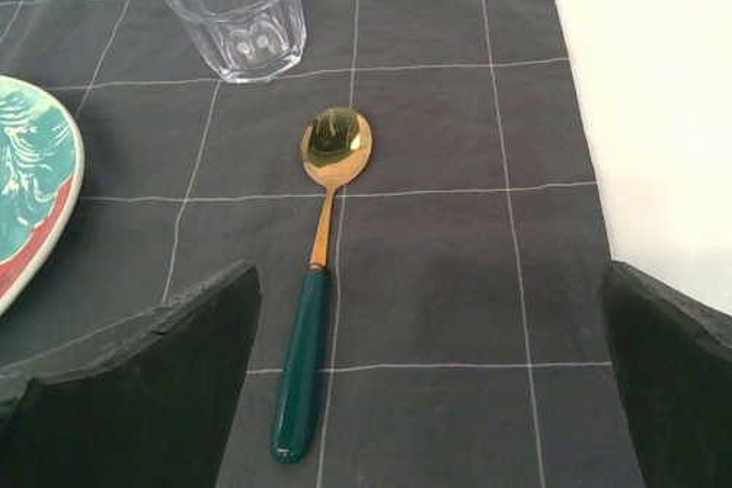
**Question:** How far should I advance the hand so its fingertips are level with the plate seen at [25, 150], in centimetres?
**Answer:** around 14.5 cm

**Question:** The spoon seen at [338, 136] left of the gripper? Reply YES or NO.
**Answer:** YES

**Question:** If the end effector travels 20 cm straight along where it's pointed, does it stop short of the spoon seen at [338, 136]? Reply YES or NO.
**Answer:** NO

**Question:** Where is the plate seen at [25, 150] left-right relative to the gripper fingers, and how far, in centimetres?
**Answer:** left: 22.8 cm

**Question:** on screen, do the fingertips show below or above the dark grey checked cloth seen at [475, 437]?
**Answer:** above

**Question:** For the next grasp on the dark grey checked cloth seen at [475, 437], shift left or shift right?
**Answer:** right

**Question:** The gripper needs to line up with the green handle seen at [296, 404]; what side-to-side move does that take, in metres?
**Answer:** left: 0.056 m

